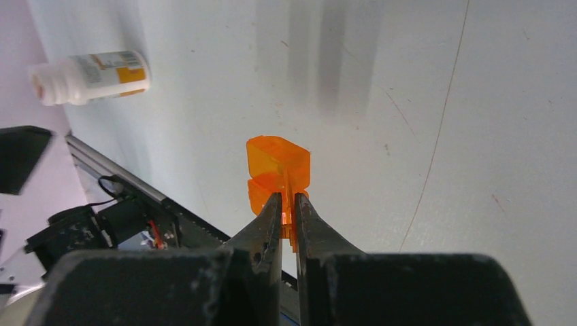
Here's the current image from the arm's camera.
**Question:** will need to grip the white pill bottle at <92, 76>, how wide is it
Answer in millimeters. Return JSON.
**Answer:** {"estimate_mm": 46}

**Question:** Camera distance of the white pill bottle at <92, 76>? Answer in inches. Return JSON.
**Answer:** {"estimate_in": 11.8}

